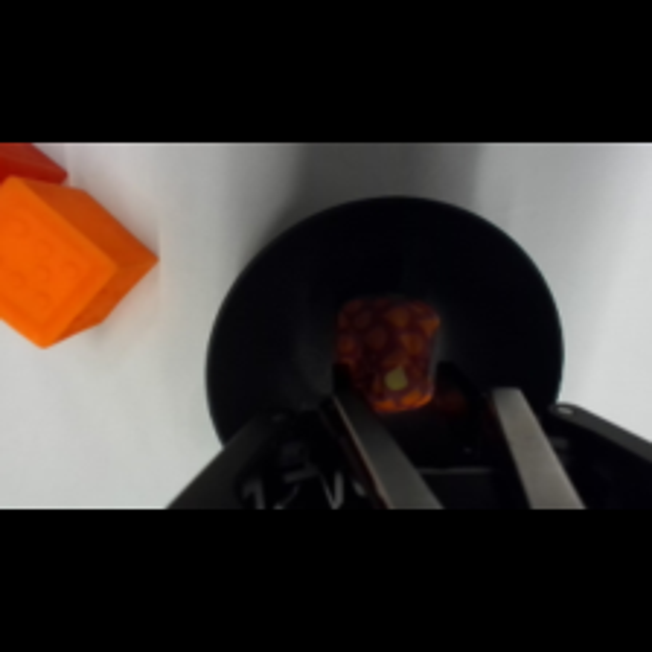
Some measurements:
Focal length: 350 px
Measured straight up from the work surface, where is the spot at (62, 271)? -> Approx. 1.8in.
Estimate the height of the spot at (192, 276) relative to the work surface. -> Approx. 0.0in.
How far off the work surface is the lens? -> Approx. 8.6in.
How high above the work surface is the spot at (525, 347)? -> Approx. 1.7in.
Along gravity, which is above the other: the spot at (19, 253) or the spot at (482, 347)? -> The spot at (19, 253).
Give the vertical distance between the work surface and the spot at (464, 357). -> Approx. 0.6in.
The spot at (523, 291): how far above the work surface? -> Approx. 1.9in.
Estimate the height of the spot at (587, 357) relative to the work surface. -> Approx. 0.0in.
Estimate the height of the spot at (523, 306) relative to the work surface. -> Approx. 1.8in.
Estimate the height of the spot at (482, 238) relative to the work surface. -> Approx. 1.9in.
